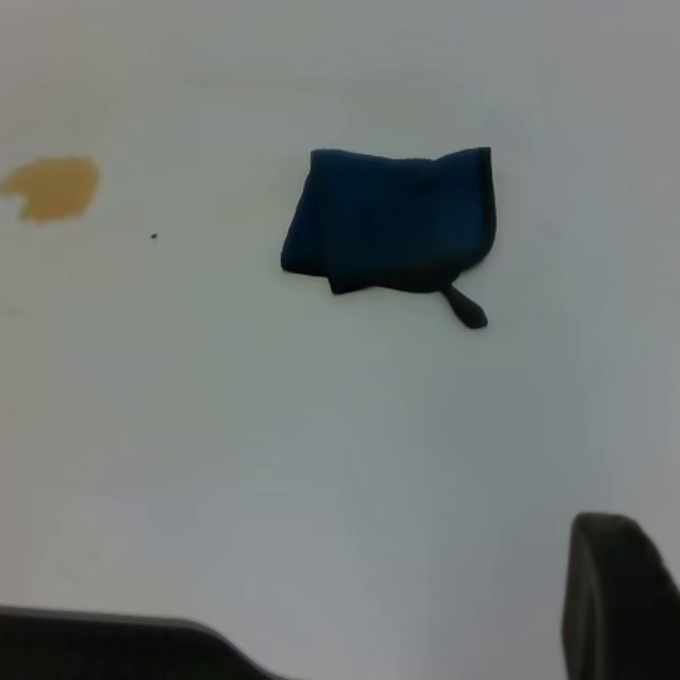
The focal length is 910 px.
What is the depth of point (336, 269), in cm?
56.0
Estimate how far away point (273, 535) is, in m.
0.488
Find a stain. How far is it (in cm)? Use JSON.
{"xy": [51, 185], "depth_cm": 64.0}
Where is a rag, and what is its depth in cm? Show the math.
Location: (392, 219)
Opposite edges: (293, 220), (495, 240)
Apparent span = √((495 - 293)² + (240 - 220)²) = 203 px
Actual span ≈ 12.9 cm
Depth = focal length · actual span / apparent span = 910 · 12.9 / 203 = 57.8 cm
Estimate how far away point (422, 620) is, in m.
0.459
